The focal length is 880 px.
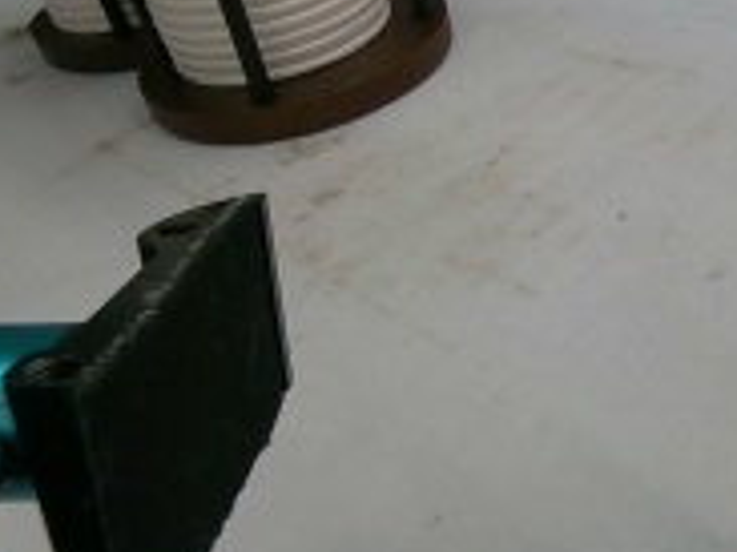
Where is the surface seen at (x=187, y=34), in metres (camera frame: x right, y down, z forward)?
(-0.054, -0.074, 0.286)

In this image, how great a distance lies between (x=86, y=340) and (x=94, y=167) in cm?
23.1

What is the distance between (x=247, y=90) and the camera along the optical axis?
28.6 centimetres

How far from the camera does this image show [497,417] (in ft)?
0.544

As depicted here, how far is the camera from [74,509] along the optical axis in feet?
0.240

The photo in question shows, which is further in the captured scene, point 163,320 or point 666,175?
point 666,175

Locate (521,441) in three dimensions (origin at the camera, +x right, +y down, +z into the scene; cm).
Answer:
(2.8, 3.1, 15.9)

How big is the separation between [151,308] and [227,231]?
0.061ft

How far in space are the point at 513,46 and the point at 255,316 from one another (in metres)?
0.215

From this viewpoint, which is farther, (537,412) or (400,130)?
(400,130)

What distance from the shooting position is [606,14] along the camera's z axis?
295 millimetres

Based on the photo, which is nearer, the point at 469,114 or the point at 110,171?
the point at 469,114

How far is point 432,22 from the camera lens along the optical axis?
29.9 centimetres

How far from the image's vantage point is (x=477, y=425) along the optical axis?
0.166 m

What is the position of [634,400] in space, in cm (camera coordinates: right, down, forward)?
(5.0, 2.4, 15.8)

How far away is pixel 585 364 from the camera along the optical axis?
6.67 inches

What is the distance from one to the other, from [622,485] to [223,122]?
0.181 meters

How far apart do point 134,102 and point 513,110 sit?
0.473 ft

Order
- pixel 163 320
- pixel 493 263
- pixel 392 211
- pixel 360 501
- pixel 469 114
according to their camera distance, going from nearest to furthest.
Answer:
1. pixel 163 320
2. pixel 360 501
3. pixel 493 263
4. pixel 392 211
5. pixel 469 114

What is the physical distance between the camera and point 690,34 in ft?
0.882

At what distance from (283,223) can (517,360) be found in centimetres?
8.9

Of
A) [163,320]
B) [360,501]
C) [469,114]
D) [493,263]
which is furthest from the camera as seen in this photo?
[469,114]

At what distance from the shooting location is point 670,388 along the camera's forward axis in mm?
158
